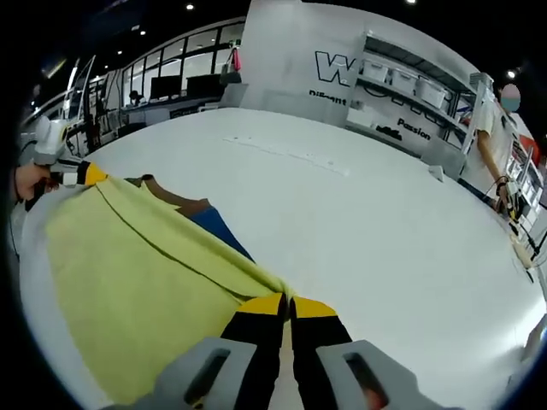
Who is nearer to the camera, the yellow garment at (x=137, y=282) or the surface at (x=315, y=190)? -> the yellow garment at (x=137, y=282)
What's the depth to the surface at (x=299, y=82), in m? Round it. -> 2.01 m
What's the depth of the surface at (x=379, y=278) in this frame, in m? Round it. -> 0.15 m
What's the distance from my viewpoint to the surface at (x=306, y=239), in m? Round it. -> 0.18 m
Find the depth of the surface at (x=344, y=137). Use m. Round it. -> 0.61 m
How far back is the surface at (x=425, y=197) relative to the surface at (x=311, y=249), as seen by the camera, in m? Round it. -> 0.16 m
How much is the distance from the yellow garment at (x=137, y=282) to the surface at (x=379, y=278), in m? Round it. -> 0.22 m
